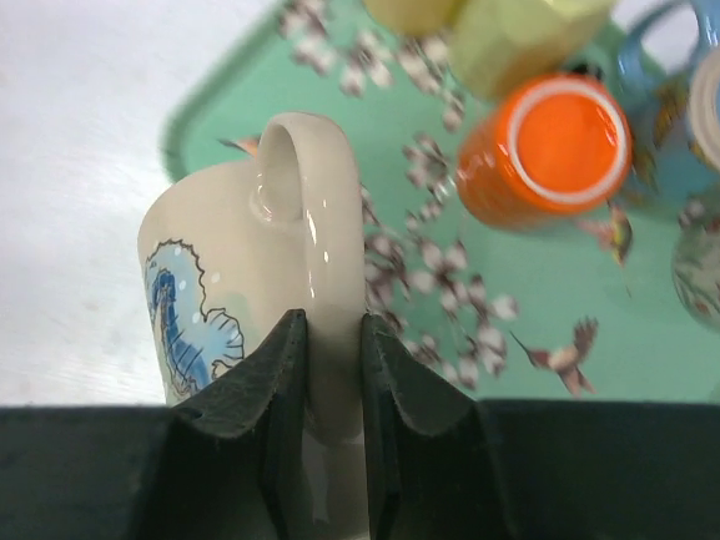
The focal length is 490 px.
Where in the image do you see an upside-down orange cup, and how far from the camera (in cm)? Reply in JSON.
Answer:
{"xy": [547, 151], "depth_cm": 28.4}

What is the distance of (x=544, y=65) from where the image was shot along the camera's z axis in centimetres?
30.3

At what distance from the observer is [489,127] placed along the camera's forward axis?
29.8 centimetres

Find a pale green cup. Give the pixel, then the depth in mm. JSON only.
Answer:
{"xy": [528, 15], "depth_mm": 268}

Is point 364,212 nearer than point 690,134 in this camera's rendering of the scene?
No

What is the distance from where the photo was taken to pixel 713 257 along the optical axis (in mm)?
337

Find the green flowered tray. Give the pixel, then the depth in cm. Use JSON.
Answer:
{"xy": [645, 377], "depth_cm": 37.6}

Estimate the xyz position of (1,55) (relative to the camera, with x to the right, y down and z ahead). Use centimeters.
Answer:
(-26.5, -15.9, 34.9)

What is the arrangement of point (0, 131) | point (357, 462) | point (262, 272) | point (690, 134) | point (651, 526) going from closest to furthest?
1. point (651, 526)
2. point (357, 462)
3. point (262, 272)
4. point (690, 134)
5. point (0, 131)

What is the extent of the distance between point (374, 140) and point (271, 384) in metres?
0.298

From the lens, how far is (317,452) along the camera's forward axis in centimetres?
13.3

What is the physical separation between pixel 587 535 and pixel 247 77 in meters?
0.376

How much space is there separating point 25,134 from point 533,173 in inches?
14.03

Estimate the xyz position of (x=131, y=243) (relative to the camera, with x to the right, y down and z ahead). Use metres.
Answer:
(-0.169, -0.019, 0.356)

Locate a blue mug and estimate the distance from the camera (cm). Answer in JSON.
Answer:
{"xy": [685, 77], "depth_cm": 26.9}

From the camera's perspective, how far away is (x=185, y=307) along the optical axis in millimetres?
162

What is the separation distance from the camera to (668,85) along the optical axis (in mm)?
284

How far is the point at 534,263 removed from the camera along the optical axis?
1.213 feet

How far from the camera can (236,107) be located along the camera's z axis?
357 millimetres

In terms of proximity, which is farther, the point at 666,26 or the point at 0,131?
the point at 666,26

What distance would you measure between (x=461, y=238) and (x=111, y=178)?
262 millimetres

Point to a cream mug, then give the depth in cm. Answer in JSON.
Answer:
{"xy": [216, 277], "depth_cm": 16.2}
